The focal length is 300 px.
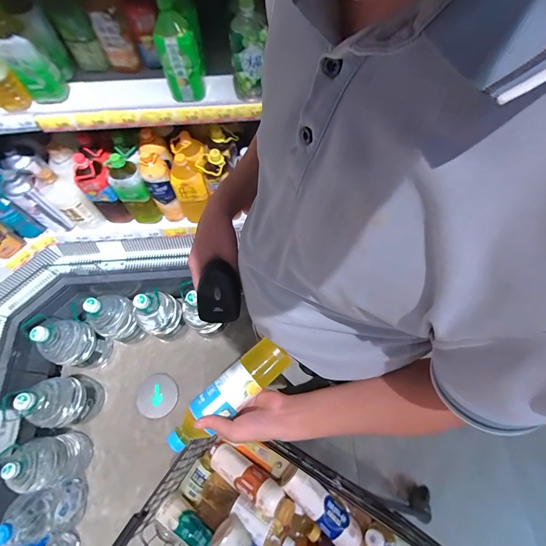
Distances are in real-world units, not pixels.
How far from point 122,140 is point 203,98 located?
0.344 meters

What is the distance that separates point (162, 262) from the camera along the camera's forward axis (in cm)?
130.1

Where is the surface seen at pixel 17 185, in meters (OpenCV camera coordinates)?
(-0.896, -0.306, 1.066)

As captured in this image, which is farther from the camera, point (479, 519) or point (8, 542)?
point (479, 519)

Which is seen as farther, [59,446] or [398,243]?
[59,446]

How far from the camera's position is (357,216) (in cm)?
19.7

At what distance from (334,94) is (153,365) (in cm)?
148.4

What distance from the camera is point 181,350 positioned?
4.822 feet

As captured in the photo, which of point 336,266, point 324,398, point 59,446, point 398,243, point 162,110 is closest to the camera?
point 398,243

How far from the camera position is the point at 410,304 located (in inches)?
7.50

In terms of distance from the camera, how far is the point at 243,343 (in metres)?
1.458

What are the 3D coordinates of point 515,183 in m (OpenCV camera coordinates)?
(0.103, -0.038, 0.129)

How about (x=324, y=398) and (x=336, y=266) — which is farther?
(x=324, y=398)

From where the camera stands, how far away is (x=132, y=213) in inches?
47.83

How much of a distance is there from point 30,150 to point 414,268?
1532mm

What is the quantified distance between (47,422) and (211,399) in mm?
1097

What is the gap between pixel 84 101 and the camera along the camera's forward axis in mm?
989

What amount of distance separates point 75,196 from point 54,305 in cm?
48.5

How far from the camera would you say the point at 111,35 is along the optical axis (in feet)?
2.686

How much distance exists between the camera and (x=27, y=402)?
40.83 inches

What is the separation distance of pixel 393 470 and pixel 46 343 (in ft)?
5.015

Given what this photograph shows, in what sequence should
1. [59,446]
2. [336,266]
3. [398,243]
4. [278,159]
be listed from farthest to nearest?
[59,446] > [278,159] > [336,266] > [398,243]

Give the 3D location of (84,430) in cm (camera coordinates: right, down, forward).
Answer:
(-85.1, 71.0, 136.8)
